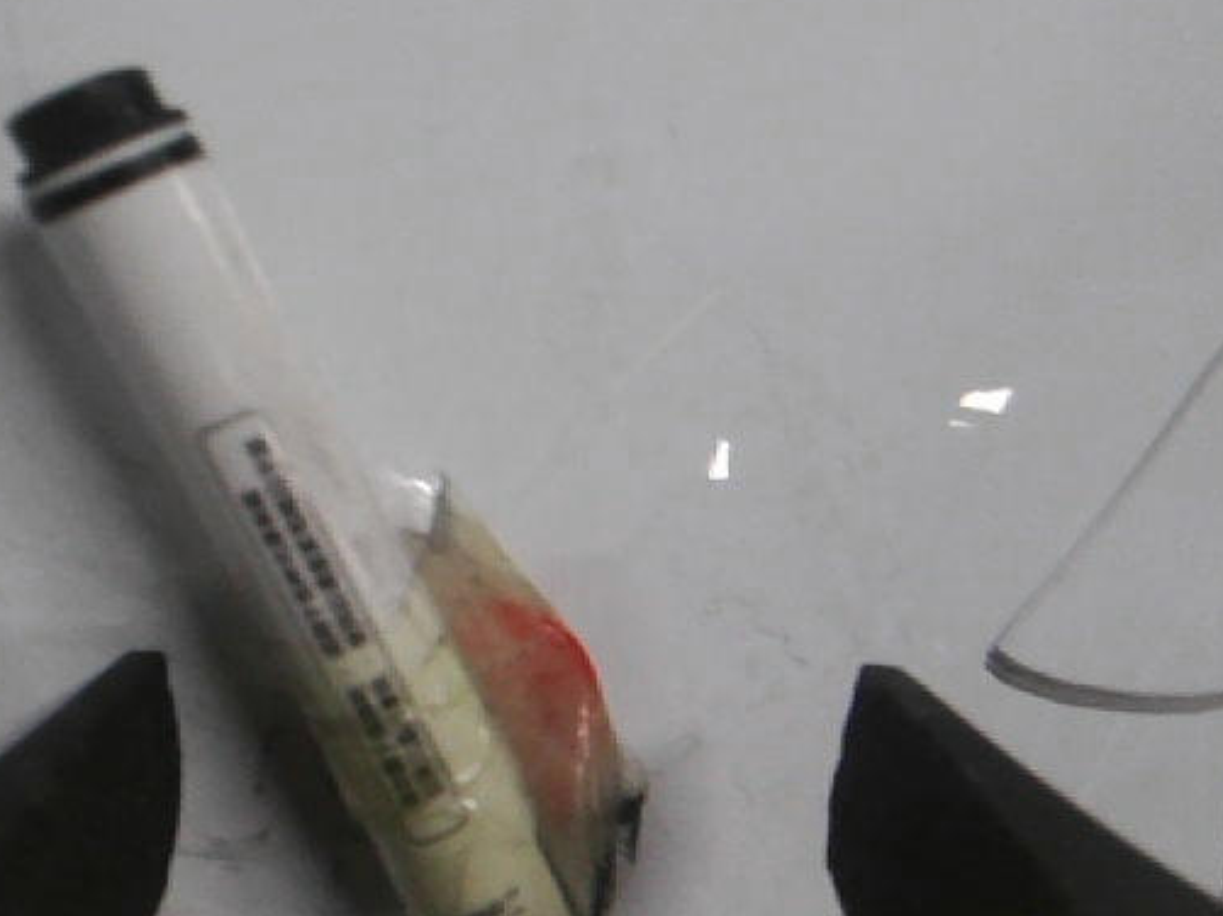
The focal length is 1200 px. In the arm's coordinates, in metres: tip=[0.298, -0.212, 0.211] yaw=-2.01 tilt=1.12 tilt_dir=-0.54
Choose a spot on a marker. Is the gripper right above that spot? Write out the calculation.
Marker: pixel (220, 427)
Going straight down, the gripper lands at: (506, 748)
Error right in the picture ≈ -0.032 m
Error up in the picture ≈ 0.014 m
Picture right, in the arm's axes = (cos(yaw), sin(yaw)) = (cos(-2.01), sin(-2.01)) = (-0.425, -0.905)
Picture up, in the arm's axes = (-sin(yaw), cos(yaw)) = (0.905, -0.425)
Move = error right × picture right + error up × picture up = -0.032 × (-0.425, -0.905) + 0.014 × (0.905, -0.425) = (0.026, 0.023) m
Target = tip + move = (0.298, -0.212) + (0.026, 0.023) = (0.324, -0.189) m
Distance to move = √(0.026² + 0.023²) = 0.035 m
Lined up (within 0.02 m)? 0.035 ≥ 0.02, so no
